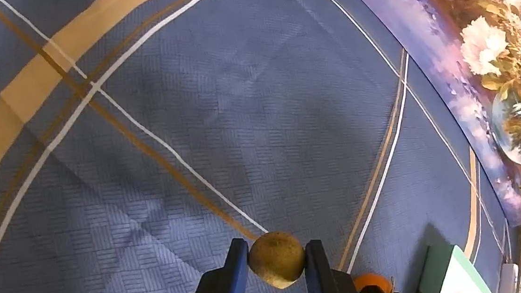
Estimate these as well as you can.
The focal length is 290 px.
(1) does moving the small brownish-green round fruit at (277, 254) to the flower painting mean bringing it closer to the camera or farther from the camera?
a. farther b. closer
Solution: a
(2) If the flower painting were picked up and set down at the small brownish-green round fruit at (277, 254), which way would it have moved across the image: left or right?
a. right b. left
Solution: b
(3) Please say whether the small brownish-green round fruit at (277, 254) is too wide for gripper fingers that open to 2 inches.
a. No b. Yes
Solution: a
(4) Please state whether the flower painting is down or up from the small brownish-green round fruit at (277, 254) in the image frame.
a. down b. up
Solution: b
